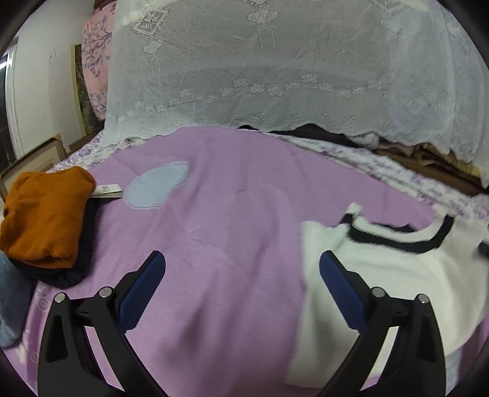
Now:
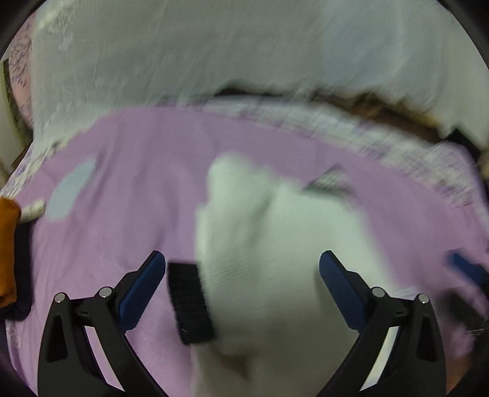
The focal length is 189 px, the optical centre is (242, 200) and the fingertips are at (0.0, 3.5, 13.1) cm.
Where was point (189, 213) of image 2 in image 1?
[288, 227]
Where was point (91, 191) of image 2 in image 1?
[187, 191]
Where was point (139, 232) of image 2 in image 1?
[245, 236]
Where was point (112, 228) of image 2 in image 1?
[215, 228]
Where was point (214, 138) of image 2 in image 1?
[303, 167]
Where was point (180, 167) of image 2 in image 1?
[276, 186]
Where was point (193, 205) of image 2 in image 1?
[291, 221]
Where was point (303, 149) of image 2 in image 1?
[375, 189]
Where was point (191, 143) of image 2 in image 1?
[284, 169]
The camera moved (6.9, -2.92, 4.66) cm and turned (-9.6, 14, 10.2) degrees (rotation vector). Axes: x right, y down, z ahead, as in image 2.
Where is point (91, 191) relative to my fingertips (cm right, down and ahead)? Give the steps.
In image 1: (187, 191)
Lens distortion: too large to triangulate
Depth ≈ 23.3 cm
Right of the camera ≈ -24.3 cm
Down from the camera ≈ -1.5 cm
Offset = (right, down, depth) - fingertips = (-24.3, -1.5, 23.3) - (0.0, 3.5, 13.1) = (-24.3, -5.0, 10.2) cm
Would closing now pinch that exact spot? no
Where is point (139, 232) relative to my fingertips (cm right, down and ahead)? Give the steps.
In image 1: (245, 236)
Lens distortion: too large to triangulate
Depth ≈ 19.2 cm
Right of the camera ≈ -11.8 cm
Down from the camera ≈ 3.7 cm
Offset = (right, down, depth) - fingertips = (-11.8, 3.7, 19.2) - (0.0, 3.5, 13.1) = (-11.8, 0.2, 6.1) cm
Would closing now pinch that exact spot? no
